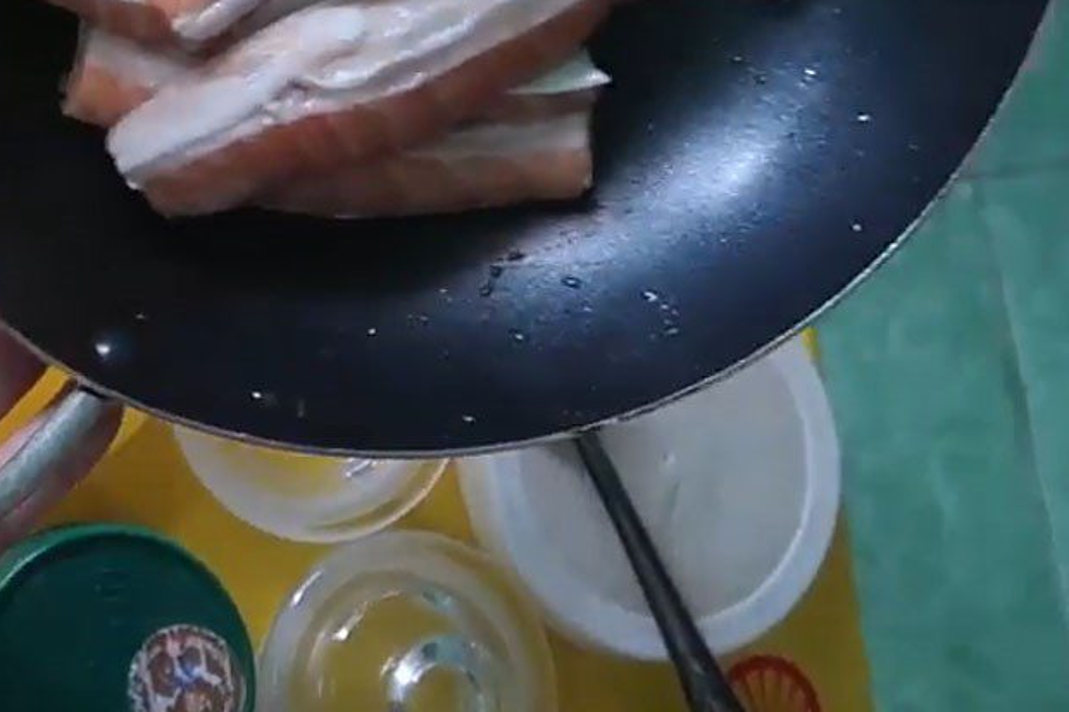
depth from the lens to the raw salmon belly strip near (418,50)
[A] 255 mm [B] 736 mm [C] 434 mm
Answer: B
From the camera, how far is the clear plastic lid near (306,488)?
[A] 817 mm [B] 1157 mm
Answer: A
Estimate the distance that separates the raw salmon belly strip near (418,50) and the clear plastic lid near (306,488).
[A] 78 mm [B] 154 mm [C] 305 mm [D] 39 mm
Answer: B
